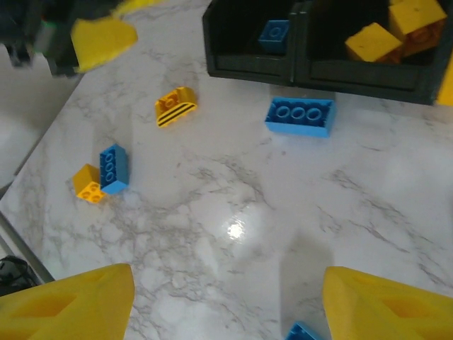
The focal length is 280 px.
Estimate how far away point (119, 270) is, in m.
0.084
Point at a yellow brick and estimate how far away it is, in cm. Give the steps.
Location: (373, 44)
Opposite edges: (346, 40), (401, 44)
Span in pixels = sqrt((401 - 346)^2 + (44 - 40)^2) = 55 px
True span ≈ 4.7 cm
Distance from the camera = focal length * true span / span in pixels = 280 * 4.7 / 55 = 23.9 cm
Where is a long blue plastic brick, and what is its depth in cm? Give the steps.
Location: (304, 117)
Opposite edges: (267, 115), (334, 119)
Span in pixels = sqrt((334 - 267)^2 + (119 - 115)^2) = 67 px
True span ≈ 6.6 cm
Distance from the camera = focal length * true span / span in pixels = 280 * 6.6 / 67 = 27.6 cm
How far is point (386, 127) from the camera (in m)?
0.252
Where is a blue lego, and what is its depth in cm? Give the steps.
Location: (114, 157)
Opposite edges: (100, 169), (127, 168)
Span in pixels = sqrt((127 - 100)^2 + (169 - 168)^2) = 27 px
True span ≈ 3.8 cm
Distance from the camera = focal length * true span / span in pixels = 280 * 3.8 / 27 = 39.4 cm
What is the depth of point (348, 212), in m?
0.239
